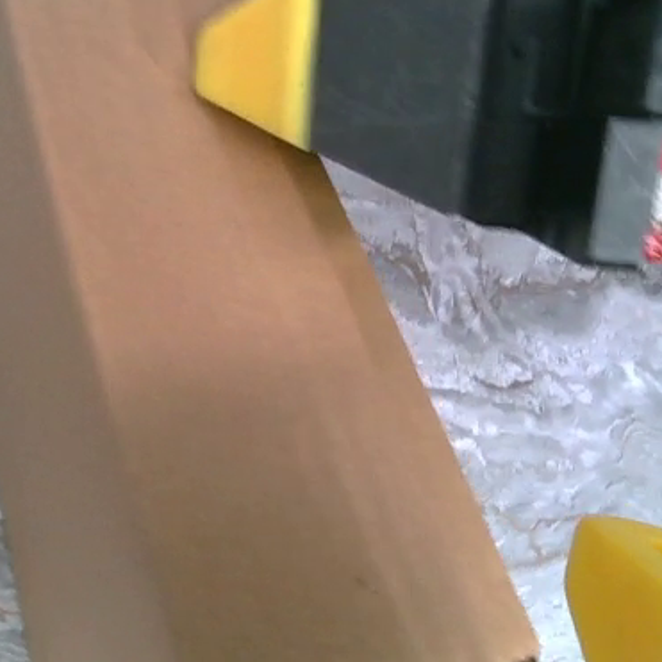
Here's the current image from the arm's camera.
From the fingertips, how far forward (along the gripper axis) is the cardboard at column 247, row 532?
About 2.7 centimeters
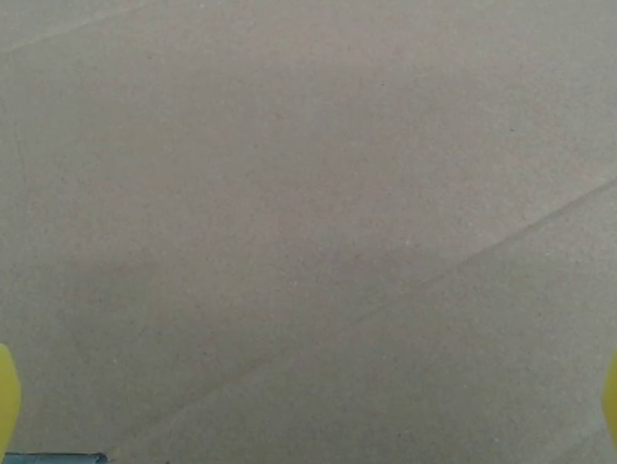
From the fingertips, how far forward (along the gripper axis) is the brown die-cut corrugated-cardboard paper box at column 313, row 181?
About 9.8 centimeters
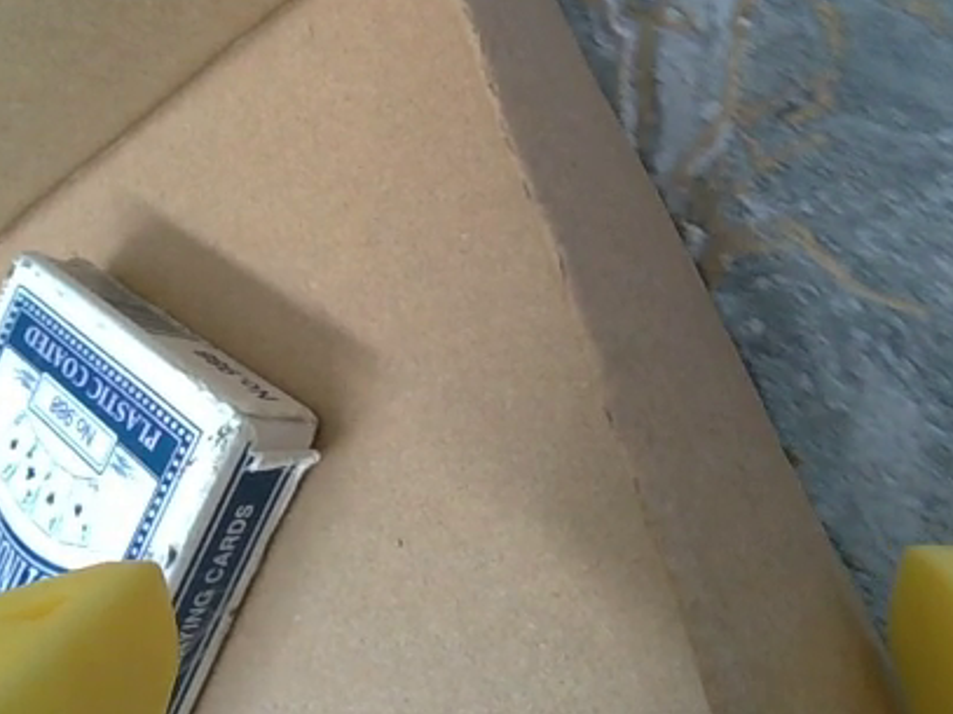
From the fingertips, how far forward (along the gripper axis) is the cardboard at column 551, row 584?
About 2.7 centimeters
